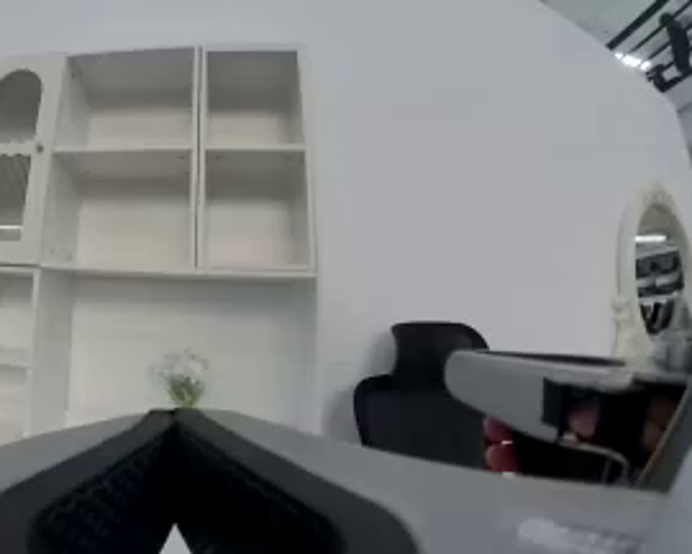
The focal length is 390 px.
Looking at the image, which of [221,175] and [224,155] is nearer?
[224,155]

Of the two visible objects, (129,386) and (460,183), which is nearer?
(129,386)

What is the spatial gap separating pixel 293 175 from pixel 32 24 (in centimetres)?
123.1

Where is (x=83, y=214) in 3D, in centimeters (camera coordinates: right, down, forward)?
(-79.4, -18.4, 99.2)

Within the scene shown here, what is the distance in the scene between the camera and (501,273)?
4.502ft

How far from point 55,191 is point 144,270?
356mm

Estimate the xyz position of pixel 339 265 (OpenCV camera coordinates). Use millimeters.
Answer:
(-18, -34, 1211)

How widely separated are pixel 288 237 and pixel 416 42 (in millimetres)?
911

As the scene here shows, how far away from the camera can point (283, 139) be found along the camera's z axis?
3.921 ft

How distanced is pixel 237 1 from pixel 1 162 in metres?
1.047

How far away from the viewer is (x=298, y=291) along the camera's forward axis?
1178 millimetres

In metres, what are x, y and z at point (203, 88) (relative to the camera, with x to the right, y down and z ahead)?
(-0.346, -0.502, 0.903)

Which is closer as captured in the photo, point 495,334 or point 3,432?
point 3,432

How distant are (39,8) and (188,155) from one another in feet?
3.469

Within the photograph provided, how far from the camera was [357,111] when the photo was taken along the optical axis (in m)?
1.281

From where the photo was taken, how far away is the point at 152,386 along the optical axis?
3.395 ft

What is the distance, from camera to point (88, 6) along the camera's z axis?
3.388ft

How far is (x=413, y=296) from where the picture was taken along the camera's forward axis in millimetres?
1272

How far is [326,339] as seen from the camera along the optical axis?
3.874 ft

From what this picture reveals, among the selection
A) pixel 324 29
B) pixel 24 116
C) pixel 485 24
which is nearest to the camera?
pixel 24 116

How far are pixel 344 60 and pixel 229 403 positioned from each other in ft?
3.955

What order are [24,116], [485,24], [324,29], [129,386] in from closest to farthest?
[24,116] → [129,386] → [324,29] → [485,24]

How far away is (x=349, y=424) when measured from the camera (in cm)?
118.3
